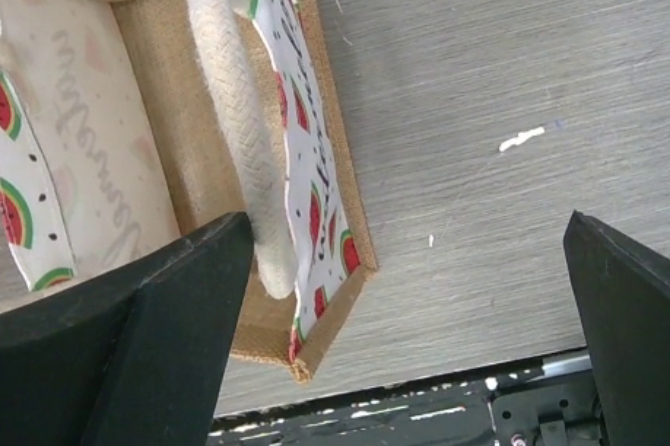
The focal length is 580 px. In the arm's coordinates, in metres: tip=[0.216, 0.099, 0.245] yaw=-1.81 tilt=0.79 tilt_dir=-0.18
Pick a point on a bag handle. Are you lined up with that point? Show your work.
Bag handle: pixel (250, 145)
Going straight down, the gripper lands at: (434, 157)
Gap right in the picture ≈ -0.038 m
Gap up in the picture ≈ 0.023 m
Picture right, in the arm's axes = (cos(yaw), sin(yaw)) = (cos(-1.81), sin(-1.81)) = (-0.237, -0.972)
Picture up, in the arm's axes = (-sin(yaw), cos(yaw)) = (0.972, -0.237)
Move = gap right × picture right + gap up × picture up = -0.038 × (-0.237, -0.972) + 0.023 × (0.972, -0.237) = (0.031, 0.031) m
New position = tip + move = (0.216, 0.099) + (0.031, 0.031) = (0.247, 0.130) m
Distance to move = √(0.031² + 0.031²) = 0.044 m
Lined up (within 0.02 m)? 0.044 ≥ 0.02, so no
